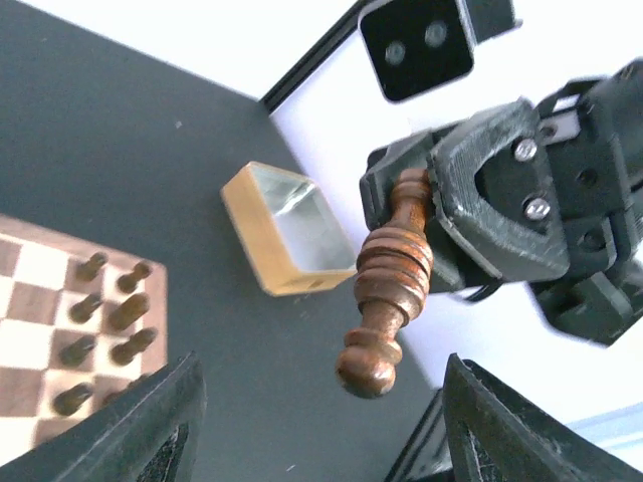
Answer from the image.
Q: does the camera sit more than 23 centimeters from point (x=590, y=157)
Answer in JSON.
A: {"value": false}
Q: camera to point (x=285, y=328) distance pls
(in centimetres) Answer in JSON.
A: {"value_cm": 50.3}
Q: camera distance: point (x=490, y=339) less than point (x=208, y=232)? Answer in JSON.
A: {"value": false}
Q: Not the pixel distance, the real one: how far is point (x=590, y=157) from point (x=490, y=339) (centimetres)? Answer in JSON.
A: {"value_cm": 66.0}
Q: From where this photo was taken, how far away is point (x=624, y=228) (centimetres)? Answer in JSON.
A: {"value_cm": 14.1}
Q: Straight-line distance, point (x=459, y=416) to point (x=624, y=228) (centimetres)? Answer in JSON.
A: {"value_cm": 10.7}
